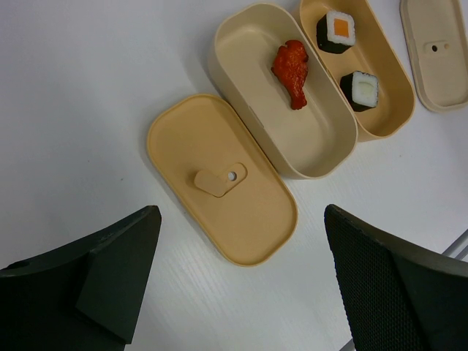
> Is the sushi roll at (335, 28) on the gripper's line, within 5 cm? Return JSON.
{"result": false}
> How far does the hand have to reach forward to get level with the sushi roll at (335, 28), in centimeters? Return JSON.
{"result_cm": 26.9}
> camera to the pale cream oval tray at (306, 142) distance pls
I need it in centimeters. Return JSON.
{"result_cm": 33.9}
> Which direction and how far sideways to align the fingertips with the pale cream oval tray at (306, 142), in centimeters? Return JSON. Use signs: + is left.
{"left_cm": -7.8}
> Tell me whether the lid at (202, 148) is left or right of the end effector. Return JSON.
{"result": "left"}
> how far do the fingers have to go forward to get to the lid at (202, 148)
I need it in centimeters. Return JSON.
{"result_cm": 13.1}
